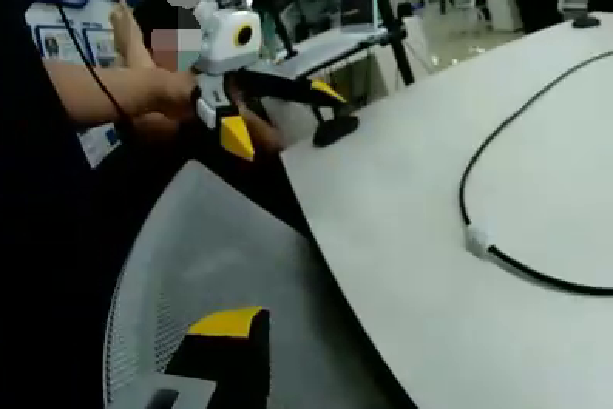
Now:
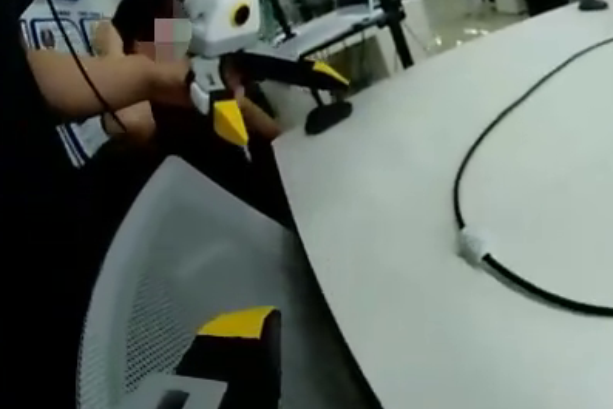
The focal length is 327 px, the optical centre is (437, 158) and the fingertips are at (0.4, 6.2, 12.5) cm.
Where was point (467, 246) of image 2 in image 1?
[474, 240]
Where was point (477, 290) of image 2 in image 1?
[484, 279]
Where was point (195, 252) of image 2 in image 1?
[219, 250]
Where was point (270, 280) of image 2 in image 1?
[289, 280]
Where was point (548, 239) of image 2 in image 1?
[546, 232]
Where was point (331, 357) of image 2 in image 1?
[349, 355]
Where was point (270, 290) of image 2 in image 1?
[290, 290]
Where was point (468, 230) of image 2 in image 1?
[474, 226]
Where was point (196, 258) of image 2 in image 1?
[220, 256]
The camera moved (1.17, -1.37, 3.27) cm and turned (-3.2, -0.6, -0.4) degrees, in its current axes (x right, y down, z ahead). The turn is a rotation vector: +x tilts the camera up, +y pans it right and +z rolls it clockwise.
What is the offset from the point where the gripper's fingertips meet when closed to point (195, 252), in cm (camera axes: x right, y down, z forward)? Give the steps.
Match in image 1: (219, 250)
Lens distortion: too large to triangulate
Depth by eye ≈ 23.2 cm
Right of the camera ≈ -22.3 cm
Down from the camera ≈ 8.7 cm
From the fingertips = (right, down, depth) − fingertips = (-22.3, 8.7, 23.2) − (0.4, 6.2, 12.5) = (-22.7, 2.5, 10.7) cm
Is that point where the fingertips would close? no
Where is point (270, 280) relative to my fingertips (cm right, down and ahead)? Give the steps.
Match in image 1: (289, 280)
Lens distortion: too large to triangulate
Depth by eye ≈ 29.0 cm
Right of the camera ≈ -17.2 cm
Down from the camera ≈ 12.6 cm
From the fingertips = (right, down, depth) − fingertips = (-17.2, 12.6, 29.0) − (0.4, 6.2, 12.5) = (-17.6, 6.4, 16.5) cm
Is that point where the fingertips would close? no
